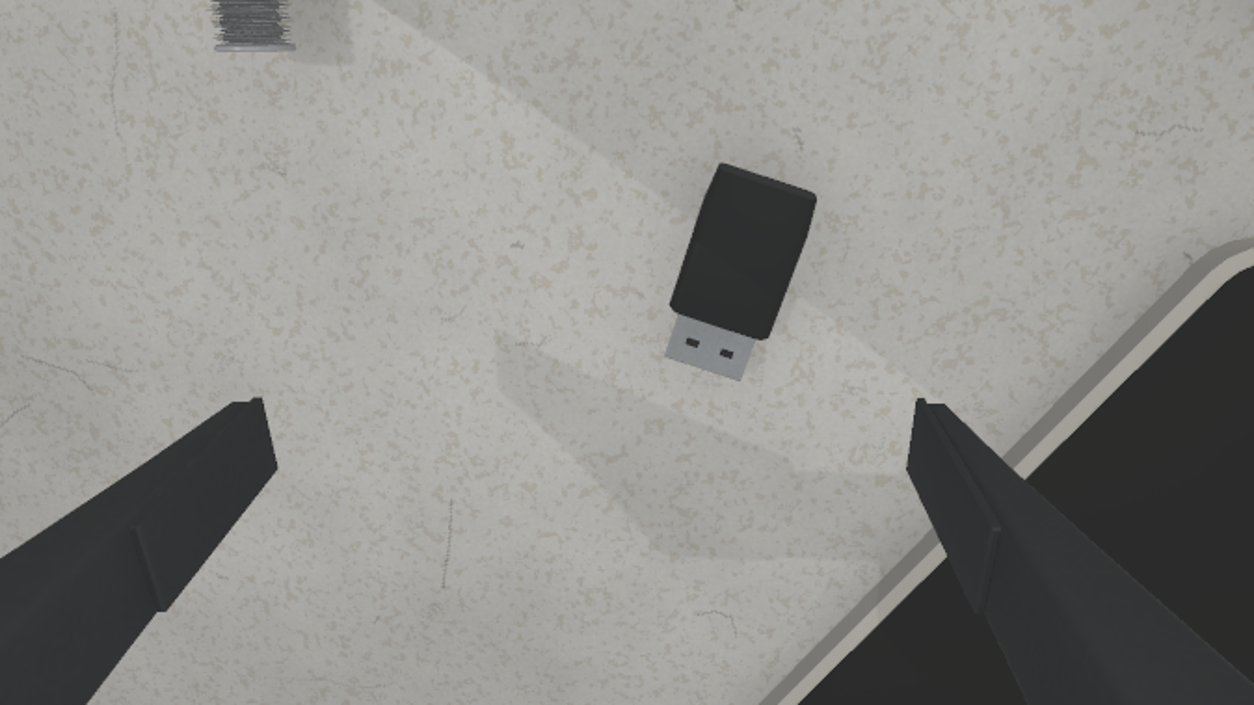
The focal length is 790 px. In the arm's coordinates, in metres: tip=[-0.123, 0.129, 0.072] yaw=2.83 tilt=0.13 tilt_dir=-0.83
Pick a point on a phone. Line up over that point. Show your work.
Phone: pixel (1150, 480)
Spot straight below the gripper: (638, 324)
Offset right in the image ≈ 0.088 m
Offset up in the image ≈ -0.021 m
Image right, in the arm's axes = (cos(yaw), sin(yaw)) = (cos(2.83), sin(2.83)) = (-0.952, 0.307)
Image up, in the arm's axes = (-sin(yaw), cos(yaw)) = (-0.307, -0.952)
Move = offset right · image right + offset up · image up = 0.088 · (-0.952, 0.307) + (-0.021) · (-0.307, -0.952) = (-0.077, 0.047) m
Target = tip + move = (-0.123, 0.129) + (-0.077, 0.047) = (-0.200, 0.176) m
Distance to move = √((-0.077)² + 0.047²) = 0.090 m
Lined up to begin with (within 0.02 m)? 0.090 ≥ 0.02, so no
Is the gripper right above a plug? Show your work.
Plug: pixel (737, 268)
Spot straight below the gripper: (638, 324)
Offset right in the image ≈ 0.018 m
Offset up in the image ≈ 0.014 m
Image right, in the arm's axes = (cos(yaw), sin(yaw)) = (cos(2.83), sin(2.83)) = (-0.952, 0.307)
Image up, in the arm's axes = (-sin(yaw), cos(yaw)) = (-0.307, -0.952)
Move = offset right · image right + offset up · image up = 0.018 · (-0.952, 0.307) + 0.014 · (-0.307, -0.952) = (-0.021, -0.008) m
Target = tip + move = (-0.123, 0.129) + (-0.021, -0.008) = (-0.144, 0.121) m
Distance to move = √((-0.021)² + (-0.008)²) = 0.022 m
Lined up (within 0.02 m)? 0.022 ≥ 0.02, so no
